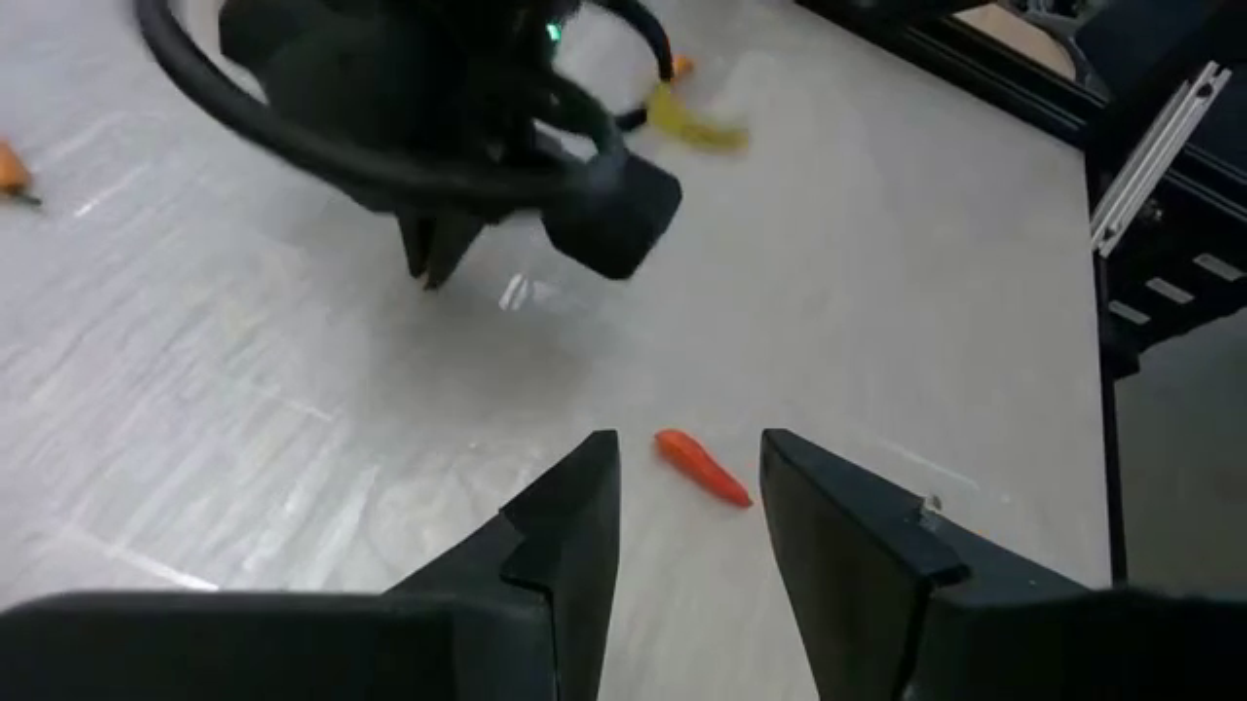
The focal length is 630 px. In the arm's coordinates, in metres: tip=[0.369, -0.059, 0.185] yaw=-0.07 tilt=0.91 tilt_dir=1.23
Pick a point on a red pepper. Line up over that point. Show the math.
Red pepper: at (677, 444)
Where the gripper would land: (510, 610)
Error right in the picture ~ 0.071 m
Error up in the picture ~ 0.076 m
Picture right, in the arm's axes = (cos(yaw), sin(yaw)) = (cos(-0.07), sin(-0.07)) = (0.998, -0.070)
Picture up, in the arm's axes = (-sin(yaw), cos(yaw)) = (0.070, 0.998)
Move = error right * picture right + error up * picture up = 0.071 * (0.998, -0.070) + 0.076 * (0.070, 0.998) = (0.076, 0.071) m
Target = tip + move = (0.369, -0.059) + (0.076, 0.071) = (0.445, 0.012) m
Length of the move = sqrt(0.076**2 + 0.071**2) = 0.104 m
Lined up before moving (within 0.02 m)? 0.104 >= 0.02, so no
